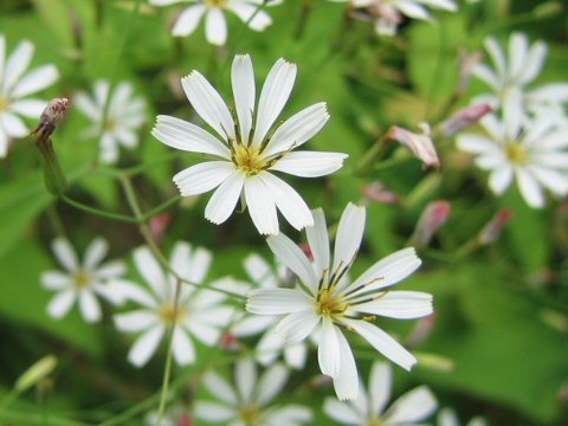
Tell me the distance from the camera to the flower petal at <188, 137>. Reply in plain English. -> Roughly 143 mm.
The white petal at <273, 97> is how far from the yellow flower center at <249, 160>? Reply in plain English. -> Best guess: 8 mm.
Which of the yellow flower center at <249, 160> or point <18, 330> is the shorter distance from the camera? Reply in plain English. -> The yellow flower center at <249, 160>, I think.
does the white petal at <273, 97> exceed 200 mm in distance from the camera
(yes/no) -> no
